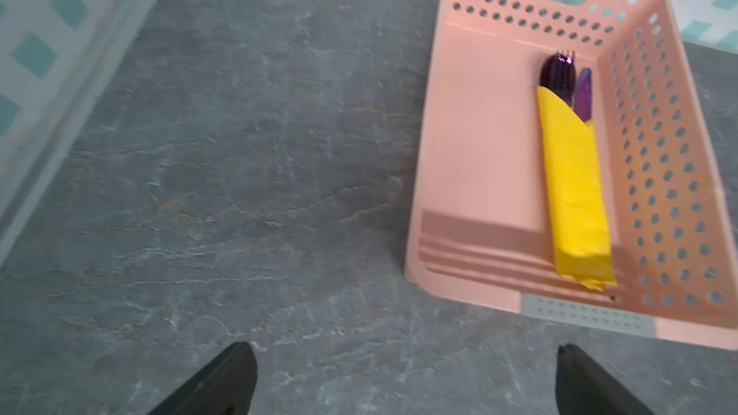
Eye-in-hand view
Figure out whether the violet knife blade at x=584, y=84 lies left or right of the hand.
right

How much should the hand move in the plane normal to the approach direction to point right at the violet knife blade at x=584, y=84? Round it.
right 20 centimetres / up 3 centimetres

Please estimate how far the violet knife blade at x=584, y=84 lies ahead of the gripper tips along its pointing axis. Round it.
~28 centimetres

